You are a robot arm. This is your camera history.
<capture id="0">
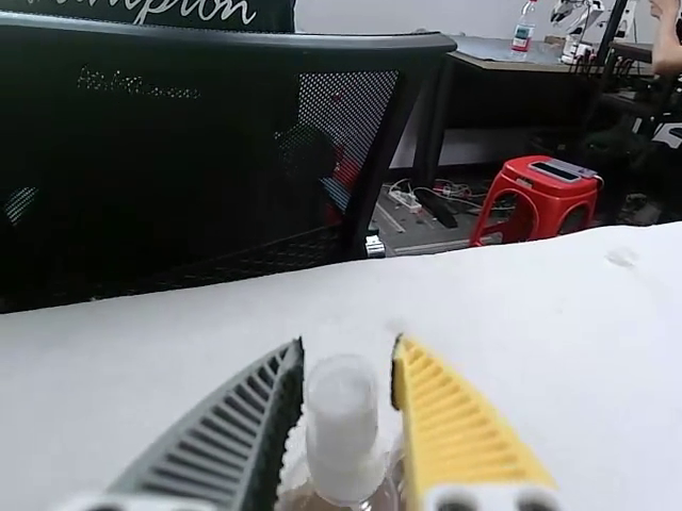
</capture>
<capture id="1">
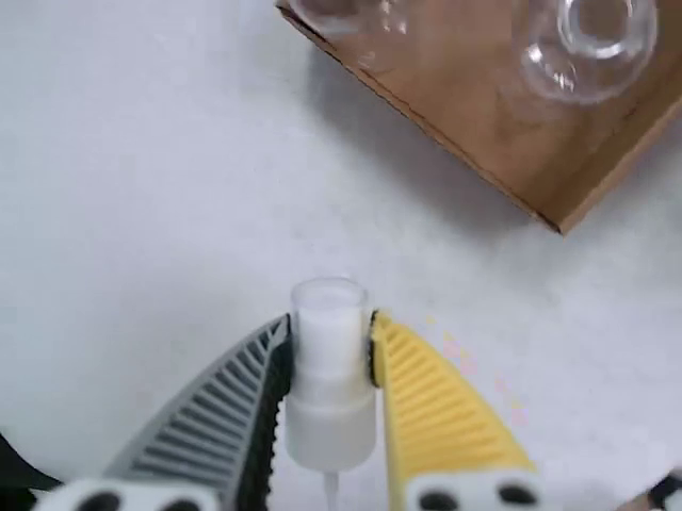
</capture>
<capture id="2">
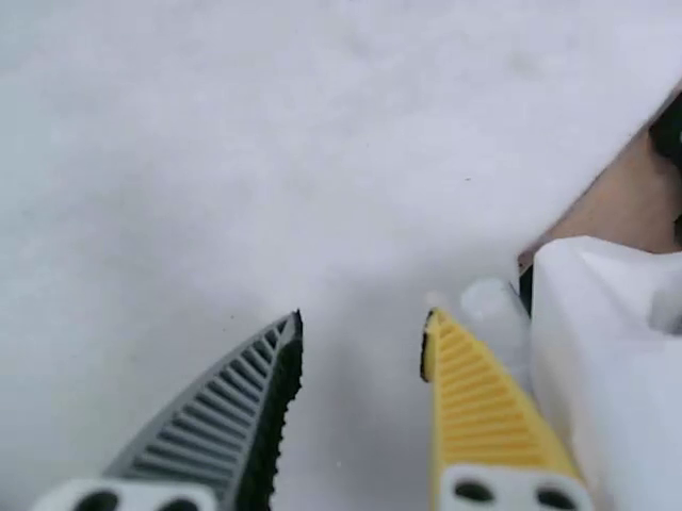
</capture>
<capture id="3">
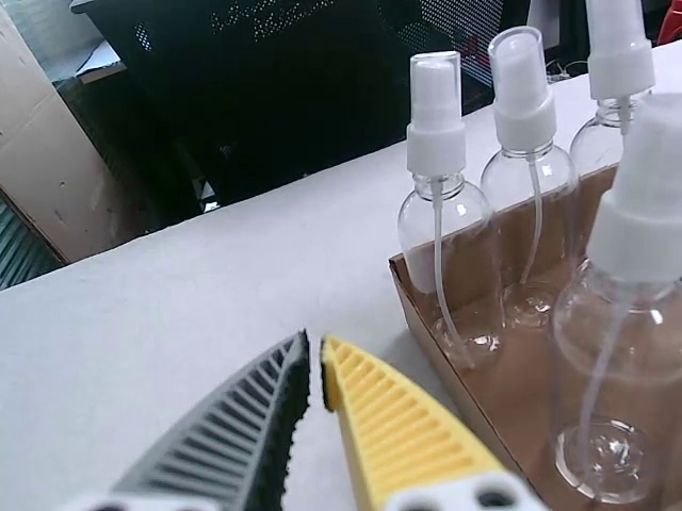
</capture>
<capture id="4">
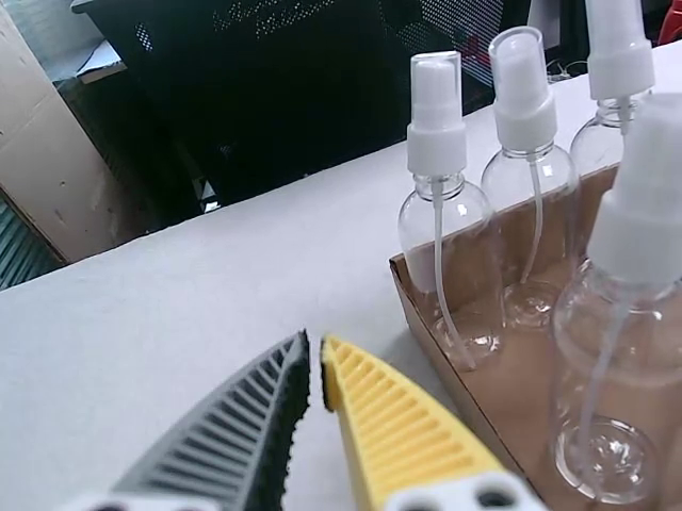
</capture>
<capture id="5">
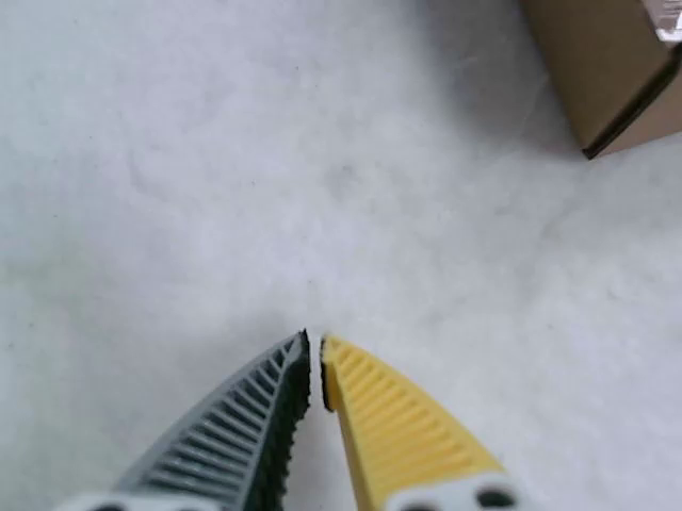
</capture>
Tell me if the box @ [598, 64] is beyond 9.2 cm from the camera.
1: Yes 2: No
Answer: 1
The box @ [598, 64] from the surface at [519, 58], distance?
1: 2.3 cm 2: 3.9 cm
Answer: 2
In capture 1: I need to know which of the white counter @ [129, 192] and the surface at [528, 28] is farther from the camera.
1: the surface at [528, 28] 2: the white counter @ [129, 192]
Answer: 2
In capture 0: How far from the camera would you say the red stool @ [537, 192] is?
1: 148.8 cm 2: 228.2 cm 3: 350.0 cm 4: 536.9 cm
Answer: 1
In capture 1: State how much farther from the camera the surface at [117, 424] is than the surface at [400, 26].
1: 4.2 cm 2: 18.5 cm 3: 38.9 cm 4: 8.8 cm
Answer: 4
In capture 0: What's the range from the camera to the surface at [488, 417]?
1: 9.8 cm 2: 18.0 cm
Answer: 1
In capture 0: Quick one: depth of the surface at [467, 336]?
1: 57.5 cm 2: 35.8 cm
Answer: 2
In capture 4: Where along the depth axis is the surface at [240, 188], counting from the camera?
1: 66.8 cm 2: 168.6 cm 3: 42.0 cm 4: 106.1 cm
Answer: 1
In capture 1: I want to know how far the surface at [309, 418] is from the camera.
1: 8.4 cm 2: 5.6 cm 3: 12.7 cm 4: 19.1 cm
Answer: 3
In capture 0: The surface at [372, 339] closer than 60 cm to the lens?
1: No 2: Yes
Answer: 2
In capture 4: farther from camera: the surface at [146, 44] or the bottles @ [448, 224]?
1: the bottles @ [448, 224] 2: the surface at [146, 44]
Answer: 2
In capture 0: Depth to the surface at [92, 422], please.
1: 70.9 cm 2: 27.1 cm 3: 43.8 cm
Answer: 2
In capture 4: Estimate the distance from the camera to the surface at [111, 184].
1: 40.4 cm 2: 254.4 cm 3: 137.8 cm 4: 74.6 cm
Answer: 3
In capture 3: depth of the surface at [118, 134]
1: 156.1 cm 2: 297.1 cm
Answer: 1
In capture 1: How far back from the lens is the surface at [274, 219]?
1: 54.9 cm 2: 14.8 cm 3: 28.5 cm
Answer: 3
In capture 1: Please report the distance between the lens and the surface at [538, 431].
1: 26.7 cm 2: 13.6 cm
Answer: 1
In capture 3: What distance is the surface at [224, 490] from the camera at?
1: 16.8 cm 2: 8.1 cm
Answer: 2
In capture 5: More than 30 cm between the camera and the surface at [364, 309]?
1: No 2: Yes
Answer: 1
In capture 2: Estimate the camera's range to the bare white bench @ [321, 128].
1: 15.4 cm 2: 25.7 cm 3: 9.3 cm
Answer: 1
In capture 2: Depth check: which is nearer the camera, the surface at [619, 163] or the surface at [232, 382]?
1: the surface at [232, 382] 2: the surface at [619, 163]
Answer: 1
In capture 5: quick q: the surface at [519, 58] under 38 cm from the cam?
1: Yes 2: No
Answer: 1
